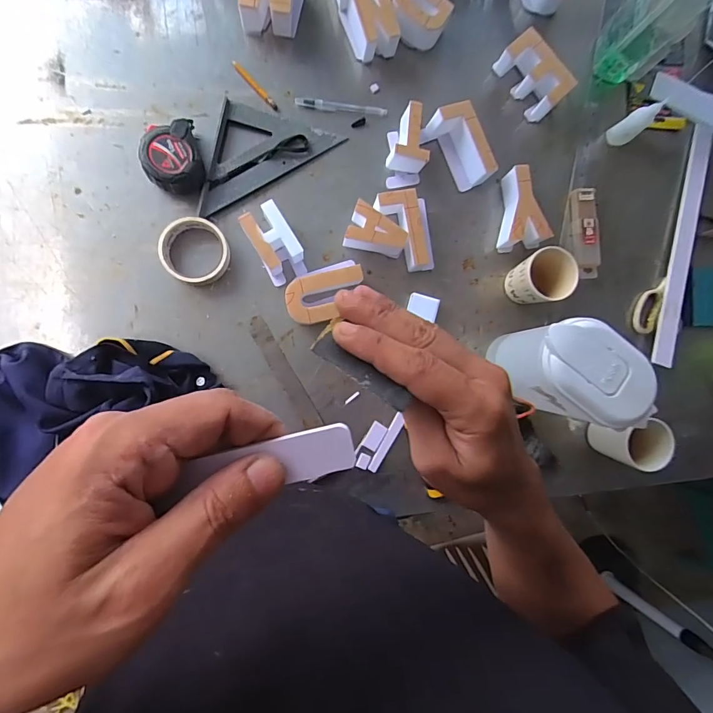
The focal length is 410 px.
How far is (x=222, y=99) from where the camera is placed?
1.977 ft

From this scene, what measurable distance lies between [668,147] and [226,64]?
0.75 meters

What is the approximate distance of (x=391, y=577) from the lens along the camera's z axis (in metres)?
0.29

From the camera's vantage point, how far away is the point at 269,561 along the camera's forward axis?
31.2 centimetres

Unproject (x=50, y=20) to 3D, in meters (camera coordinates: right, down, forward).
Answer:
(-0.431, -0.474, 0.576)

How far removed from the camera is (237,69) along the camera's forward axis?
608 mm

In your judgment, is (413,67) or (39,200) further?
(413,67)

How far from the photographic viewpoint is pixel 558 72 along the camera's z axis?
0.62 meters

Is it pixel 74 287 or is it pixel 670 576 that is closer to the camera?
pixel 74 287

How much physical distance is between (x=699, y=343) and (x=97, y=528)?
91.8cm

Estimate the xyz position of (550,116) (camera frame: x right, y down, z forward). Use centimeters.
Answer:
(32.4, -40.2, 68.4)

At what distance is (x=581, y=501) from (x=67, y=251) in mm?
1632

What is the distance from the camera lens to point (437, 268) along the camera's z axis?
0.64 m

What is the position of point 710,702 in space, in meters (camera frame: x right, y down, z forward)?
(0.883, 0.861, 1.018)

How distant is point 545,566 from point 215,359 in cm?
47.3

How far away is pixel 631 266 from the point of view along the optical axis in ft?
2.28

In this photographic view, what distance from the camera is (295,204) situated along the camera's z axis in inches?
23.98

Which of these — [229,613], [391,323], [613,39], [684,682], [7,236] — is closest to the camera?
[391,323]

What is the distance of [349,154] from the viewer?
2.041 feet

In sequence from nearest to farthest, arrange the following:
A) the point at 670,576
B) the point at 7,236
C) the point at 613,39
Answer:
the point at 7,236, the point at 613,39, the point at 670,576

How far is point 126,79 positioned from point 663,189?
876 mm

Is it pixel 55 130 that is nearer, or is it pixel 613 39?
pixel 55 130

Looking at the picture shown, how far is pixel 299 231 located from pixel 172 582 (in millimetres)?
548
